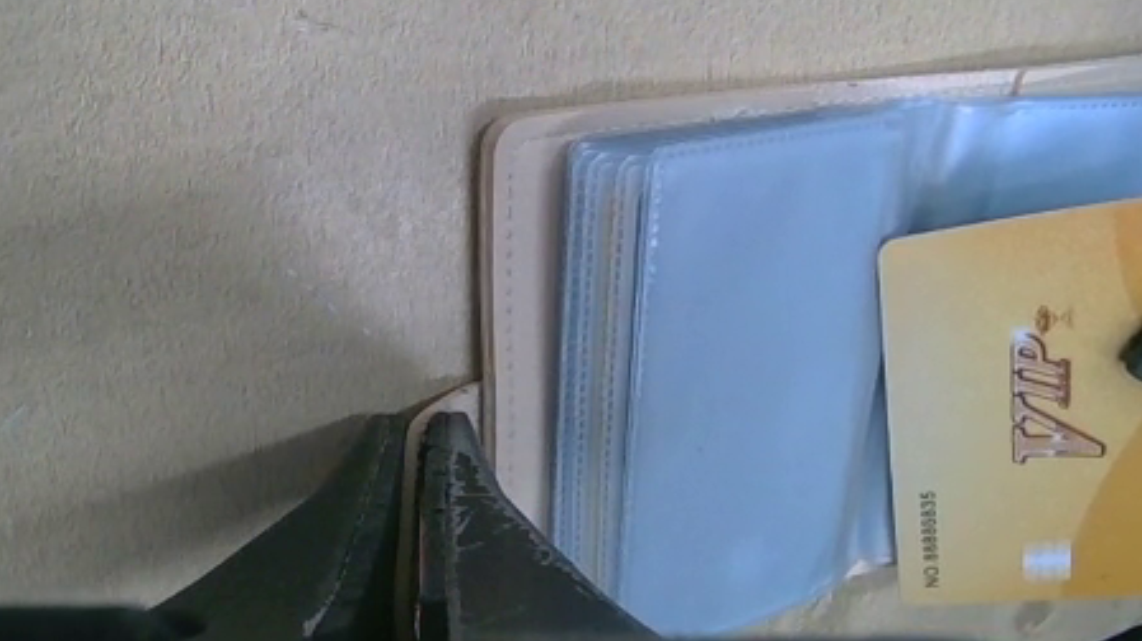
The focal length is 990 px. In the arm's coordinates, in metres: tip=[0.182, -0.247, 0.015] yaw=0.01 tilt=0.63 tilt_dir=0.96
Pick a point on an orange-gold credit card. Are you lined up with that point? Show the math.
Orange-gold credit card: at (1051, 476)
Where the gripper would land, going straight down: (408, 421)
Error right in the image ~ 0.114 m
Error up in the image ~ -0.021 m
Image right, in the arm's axes = (cos(yaw), sin(yaw)) = (cos(0.01), sin(0.01)) = (1.000, 0.010)
Image up, in the arm's axes = (-sin(yaw), cos(yaw)) = (-0.010, 1.000)
Move = error right * image right + error up * image up = 0.114 * (1.000, 0.010) + (-0.021) * (-0.010, 1.000) = (0.114, -0.020) m
New position = tip + move = (0.182, -0.247) + (0.114, -0.020) = (0.296, -0.267) m
Length of the move = sqrt(0.114**2 + (-0.020)**2) = 0.116 m
Lined up (within 0.02 m)? 0.116 >= 0.02, so no
